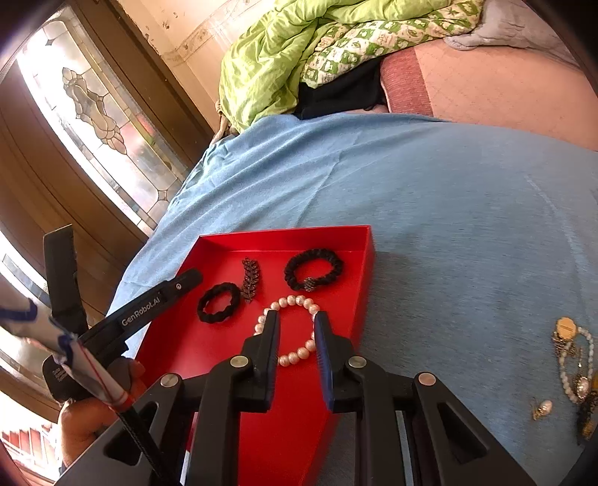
> Is the beaded black scrunchie at pixel (329, 255) more than 5 inches wide, edge to edge?
no
> How far from the camera would you say the blue cloth is, in inches?
7.1 inches
> Determine the distance from the red tray at pixel (283, 446) to the blue cloth at pixel (482, 220). Use inches.
11.2 inches
